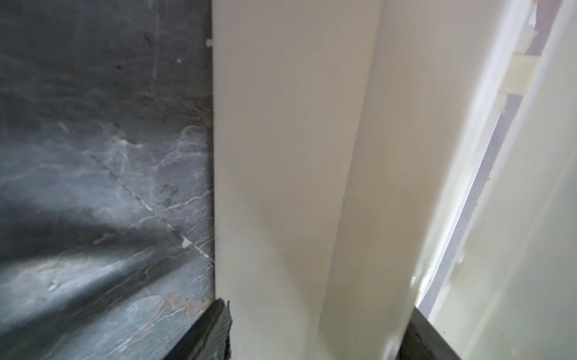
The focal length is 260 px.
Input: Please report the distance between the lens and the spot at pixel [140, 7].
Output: about 7 centimeters
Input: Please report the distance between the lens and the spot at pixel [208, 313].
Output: about 9 centimeters
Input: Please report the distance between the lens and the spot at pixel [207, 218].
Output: about 11 centimeters
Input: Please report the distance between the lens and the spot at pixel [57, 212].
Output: about 7 centimeters
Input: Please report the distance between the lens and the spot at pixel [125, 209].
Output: about 8 centimeters
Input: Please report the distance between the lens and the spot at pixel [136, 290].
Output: about 9 centimeters
